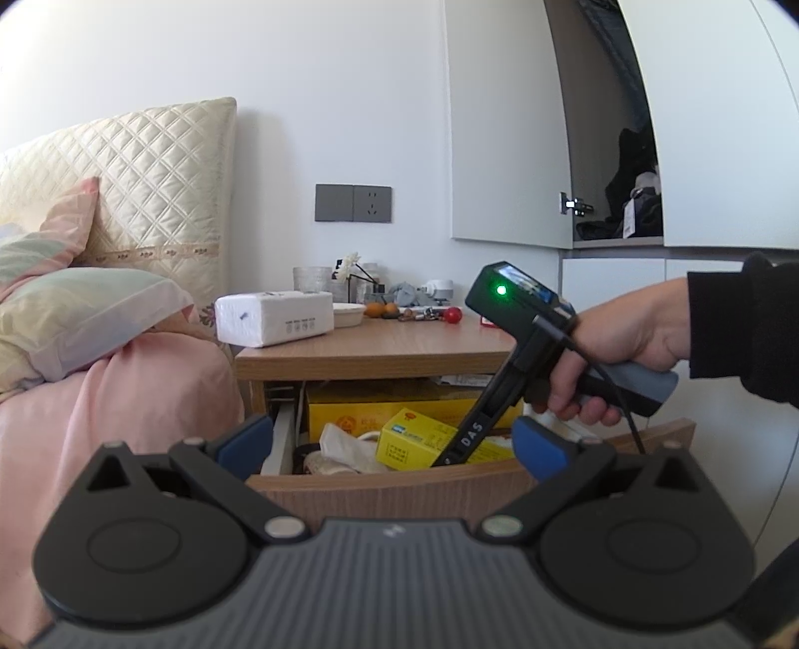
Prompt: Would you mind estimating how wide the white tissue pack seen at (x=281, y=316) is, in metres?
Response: Around 0.059 m, I'd say.

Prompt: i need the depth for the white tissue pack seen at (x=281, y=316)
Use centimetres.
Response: About 41.2 cm from the camera.

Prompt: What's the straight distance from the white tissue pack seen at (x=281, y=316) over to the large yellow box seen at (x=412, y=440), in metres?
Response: Estimated: 0.204 m.

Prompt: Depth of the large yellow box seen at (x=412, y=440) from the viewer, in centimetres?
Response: 33.8 cm, roughly.

